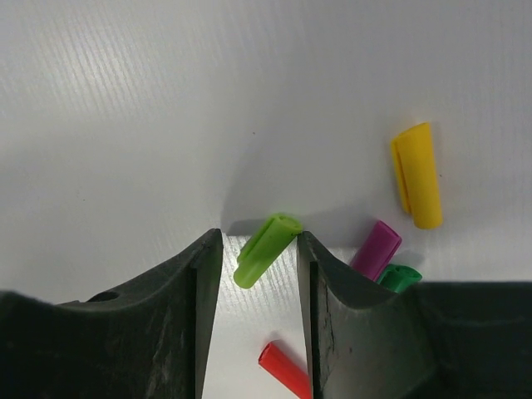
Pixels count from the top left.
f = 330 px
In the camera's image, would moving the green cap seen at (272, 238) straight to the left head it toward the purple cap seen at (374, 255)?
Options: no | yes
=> no
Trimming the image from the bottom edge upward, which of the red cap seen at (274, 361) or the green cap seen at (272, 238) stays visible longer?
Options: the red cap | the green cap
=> the green cap
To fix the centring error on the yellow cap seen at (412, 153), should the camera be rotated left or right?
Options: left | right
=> right
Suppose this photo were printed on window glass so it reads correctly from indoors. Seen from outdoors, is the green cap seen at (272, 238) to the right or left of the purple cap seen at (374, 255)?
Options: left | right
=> right
